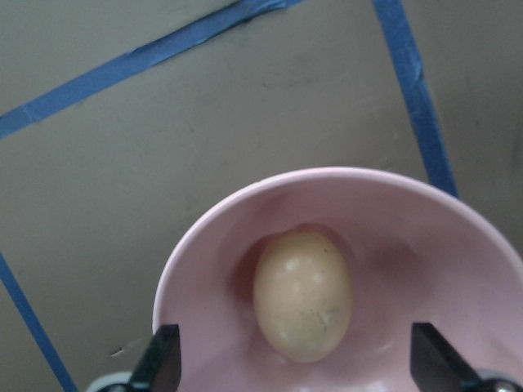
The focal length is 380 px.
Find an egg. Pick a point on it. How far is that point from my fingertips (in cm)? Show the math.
Where the fingertips would meet: at (292, 332), depth ≈ 16.0 cm
Egg: at (302, 296), depth ≈ 15.5 cm
Ahead = object depth − fingertip depth = 15.5 − 16.0 = -0.5 cm
Right of the fingertips ≈ 0.4 cm
Down from the fingertips ≈ -1.7 cm
Distance = √(ahead² + right² + down²) = √((-0.5)² + 0.4² + (-1.7)²) = 1.8 cm
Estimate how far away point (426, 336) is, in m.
0.134
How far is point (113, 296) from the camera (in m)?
0.210
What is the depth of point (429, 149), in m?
0.163
